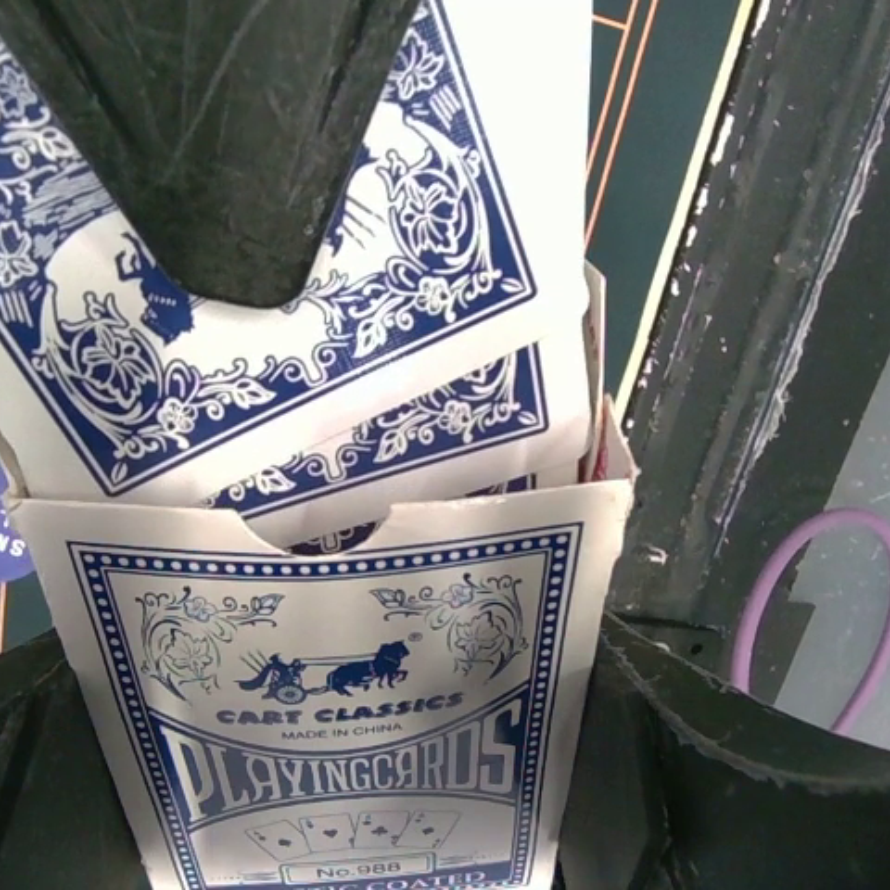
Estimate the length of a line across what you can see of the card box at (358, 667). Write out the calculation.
Physical span ≈ 5.7 cm
Edges: (86, 697), (595, 642)
Span in the image = √((595 - 86)² + (697 - 642)²) = 512 px
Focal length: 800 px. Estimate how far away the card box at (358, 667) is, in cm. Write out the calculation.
Distance = focal length · physical span / span in the image = 800 · 5.7 / 512 = 8.9 cm
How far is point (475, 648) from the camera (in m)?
0.087
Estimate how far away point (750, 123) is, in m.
0.303
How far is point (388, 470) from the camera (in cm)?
8.1
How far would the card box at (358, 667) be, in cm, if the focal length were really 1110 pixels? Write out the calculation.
Distance = focal length · physical span / span in the image = 1110 · 5.7 / 512 = 12.4 cm
